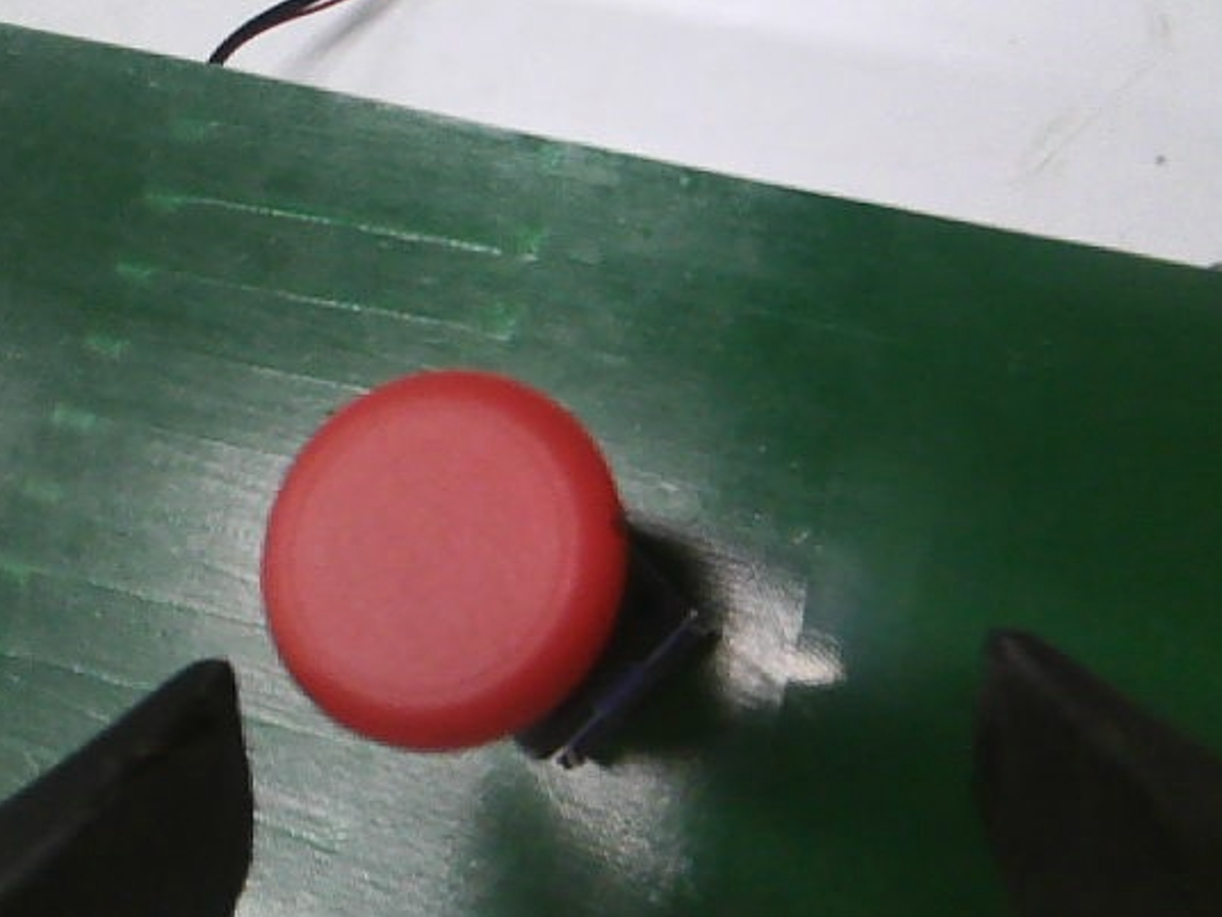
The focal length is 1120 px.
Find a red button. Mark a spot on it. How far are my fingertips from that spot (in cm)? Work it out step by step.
Where the fingertips would meet: pixel (627, 736), depth ≈ 11.7 cm
Red button: pixel (447, 550), depth ≈ 11.2 cm
Ahead = object depth - fingertip depth = 11.2 - 11.7 = -0.5 cm
Right of the fingertips ≈ -1.8 cm
Down from the fingertips ≈ -2.0 cm
Straight-line distance = √(ahead² + right² + down²) = √((-0.5)² + (-1.8)² + (-2.0)²) = 2.7 cm
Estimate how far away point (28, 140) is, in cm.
22.0
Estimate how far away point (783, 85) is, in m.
0.28
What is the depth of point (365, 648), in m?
0.11
